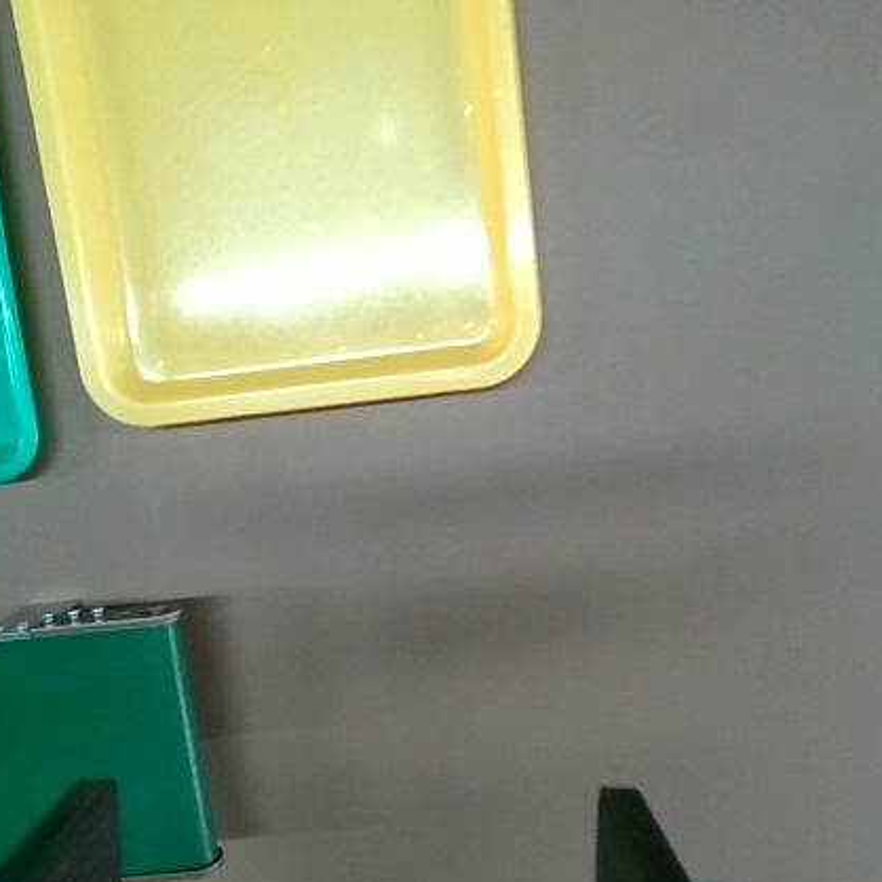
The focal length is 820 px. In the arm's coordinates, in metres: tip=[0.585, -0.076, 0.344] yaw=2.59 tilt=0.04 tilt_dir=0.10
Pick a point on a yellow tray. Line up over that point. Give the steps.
Yellow tray: at (290, 190)
Going straight down, the gripper lands at: (415, 527)
Error right in the image: about -0.069 m
Error up in the image: about 0.200 m
Image right, in the arm's axes = (cos(yaw), sin(yaw)) = (cos(2.59), sin(2.59)) = (-0.852, 0.524)
Image up, in the arm's axes = (-sin(yaw), cos(yaw)) = (-0.524, -0.852)
Move = error right * image right + error up * image up = -0.069 * (-0.852, 0.524) + 0.200 * (-0.524, -0.852) = (-0.046, -0.207) m
Target = tip + move = (0.585, -0.076) + (-0.046, -0.207) = (0.539, -0.283) m
Distance to move = sqrt((-0.046)^2 + (-0.207)^2) = 0.212 m
Lined up already (within 0.02 m)? 0.212 >= 0.02, so no
